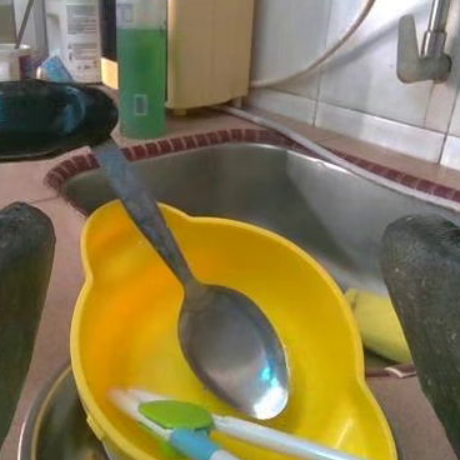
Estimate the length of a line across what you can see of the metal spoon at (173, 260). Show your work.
Actual span ≈ 12.8 cm
Endpoints: (97, 145), (276, 414)
Span in pixels = sqrt((276 - 97)^2 + (414 - 145)^2) = 323 px
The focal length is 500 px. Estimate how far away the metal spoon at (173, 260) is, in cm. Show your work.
Distance from the camera = focal length * actual span / span in pixels = 500 * 12.8 / 323 = 19.8 cm
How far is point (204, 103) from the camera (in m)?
0.732
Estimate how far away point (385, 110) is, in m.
0.638
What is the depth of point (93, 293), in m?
0.204
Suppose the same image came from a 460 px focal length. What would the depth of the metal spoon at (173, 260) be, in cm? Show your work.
Distance from the camera = focal length * actual span / span in pixels = 460 * 12.8 / 323 = 18.2 cm
